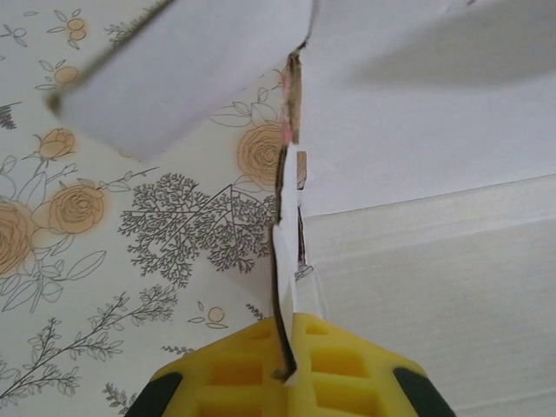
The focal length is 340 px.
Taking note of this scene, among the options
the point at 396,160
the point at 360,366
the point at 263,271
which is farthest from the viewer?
the point at 263,271

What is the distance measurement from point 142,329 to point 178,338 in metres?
0.018

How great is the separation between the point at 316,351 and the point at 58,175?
170 millimetres

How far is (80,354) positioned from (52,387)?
0.053 feet

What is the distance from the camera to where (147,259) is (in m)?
0.169

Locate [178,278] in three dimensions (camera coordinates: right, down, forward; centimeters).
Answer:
(-5.1, 3.4, 16.7)

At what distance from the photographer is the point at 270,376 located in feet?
0.207

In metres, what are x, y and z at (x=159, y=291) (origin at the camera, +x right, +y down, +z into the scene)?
(-0.059, 0.040, 0.165)

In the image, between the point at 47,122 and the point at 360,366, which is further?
the point at 47,122

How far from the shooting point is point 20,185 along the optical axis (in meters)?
0.174

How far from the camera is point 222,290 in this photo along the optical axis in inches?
6.61

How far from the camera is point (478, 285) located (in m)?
0.181

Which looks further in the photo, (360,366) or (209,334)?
(209,334)

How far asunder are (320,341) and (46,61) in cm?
22.3

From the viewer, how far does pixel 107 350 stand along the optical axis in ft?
0.508

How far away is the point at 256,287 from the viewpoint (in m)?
0.170

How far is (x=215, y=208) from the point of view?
180 millimetres
